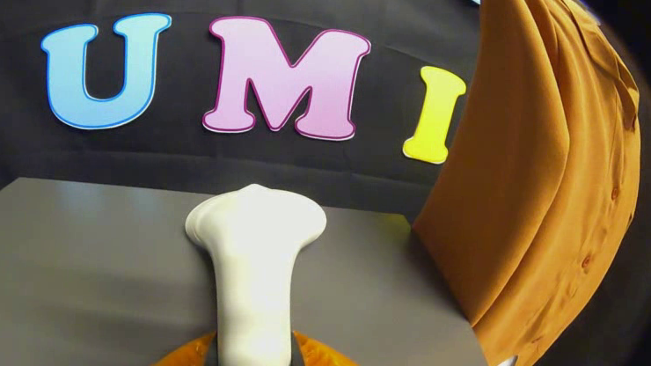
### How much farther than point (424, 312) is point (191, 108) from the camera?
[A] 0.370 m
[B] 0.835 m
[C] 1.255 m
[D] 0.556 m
A

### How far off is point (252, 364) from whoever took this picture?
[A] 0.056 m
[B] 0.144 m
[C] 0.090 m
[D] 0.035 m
C

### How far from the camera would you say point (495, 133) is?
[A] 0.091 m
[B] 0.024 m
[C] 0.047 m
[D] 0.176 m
D

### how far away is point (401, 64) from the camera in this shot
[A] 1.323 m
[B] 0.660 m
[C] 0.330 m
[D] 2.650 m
B

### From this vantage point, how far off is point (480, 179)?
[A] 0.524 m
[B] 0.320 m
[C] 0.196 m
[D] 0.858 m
C

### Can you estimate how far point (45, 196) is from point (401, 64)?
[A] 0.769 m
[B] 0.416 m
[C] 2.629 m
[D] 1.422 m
A

